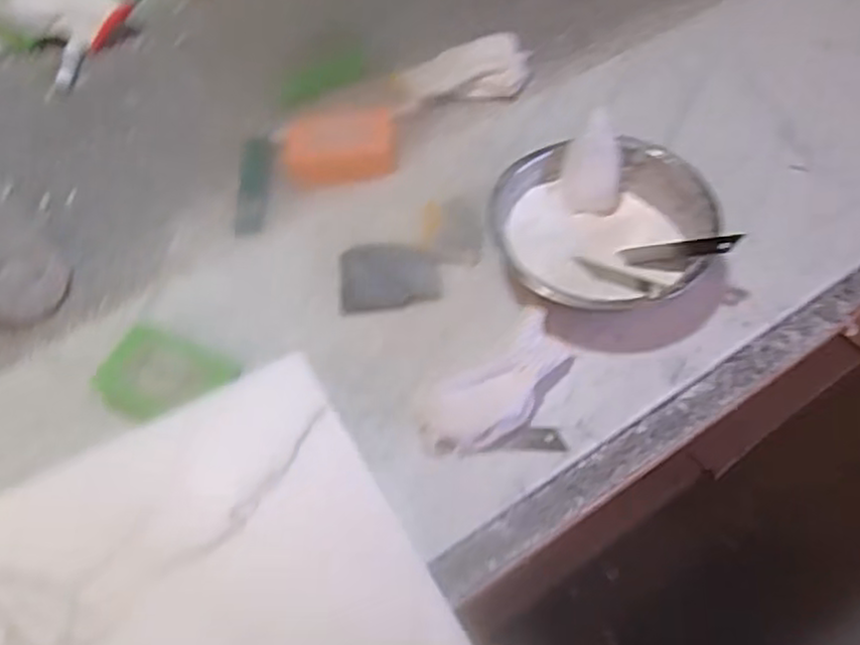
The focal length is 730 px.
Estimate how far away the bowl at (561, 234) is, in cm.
56.0
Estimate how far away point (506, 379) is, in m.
0.488
